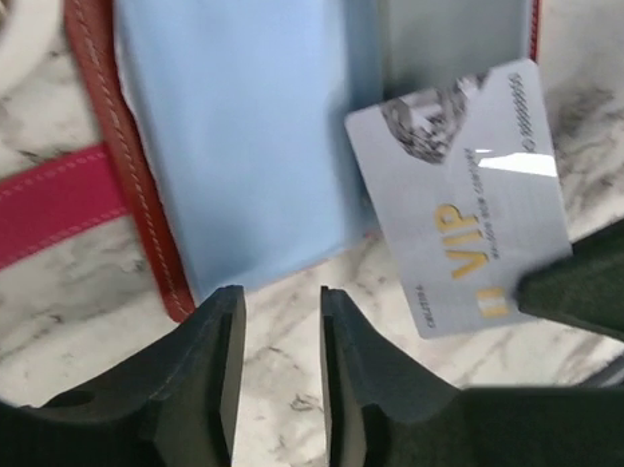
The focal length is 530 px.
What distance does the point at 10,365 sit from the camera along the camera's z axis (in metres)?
0.147

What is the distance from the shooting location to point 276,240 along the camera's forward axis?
0.165 m

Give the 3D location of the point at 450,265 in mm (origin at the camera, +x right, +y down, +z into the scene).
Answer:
(45, 10, 170)

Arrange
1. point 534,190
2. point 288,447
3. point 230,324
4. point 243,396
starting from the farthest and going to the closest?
point 288,447, point 243,396, point 534,190, point 230,324

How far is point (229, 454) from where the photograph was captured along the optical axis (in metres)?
0.121

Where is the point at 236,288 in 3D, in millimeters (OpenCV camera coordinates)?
(-21, 15, 144)

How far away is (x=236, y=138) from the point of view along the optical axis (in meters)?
0.144

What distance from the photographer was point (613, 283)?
6.21 inches

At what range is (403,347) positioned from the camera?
0.240m

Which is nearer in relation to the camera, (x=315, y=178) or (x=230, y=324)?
(x=230, y=324)

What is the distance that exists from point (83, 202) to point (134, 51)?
4.2cm

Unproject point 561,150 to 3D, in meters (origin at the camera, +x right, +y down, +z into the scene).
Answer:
(0.117, -0.039, 0.246)

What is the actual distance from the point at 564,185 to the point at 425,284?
0.127 metres

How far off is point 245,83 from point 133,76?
0.094 ft

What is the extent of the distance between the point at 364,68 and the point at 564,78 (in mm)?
117

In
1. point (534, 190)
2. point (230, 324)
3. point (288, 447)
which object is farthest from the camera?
point (288, 447)

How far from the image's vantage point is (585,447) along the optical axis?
0.103 ft

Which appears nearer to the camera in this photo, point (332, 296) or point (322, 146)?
point (332, 296)

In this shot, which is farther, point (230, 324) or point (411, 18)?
point (411, 18)

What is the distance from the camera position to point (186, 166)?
14.0cm

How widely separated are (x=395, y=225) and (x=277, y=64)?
0.200ft

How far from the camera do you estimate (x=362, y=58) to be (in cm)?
15.6

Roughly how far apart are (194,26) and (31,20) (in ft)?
0.208
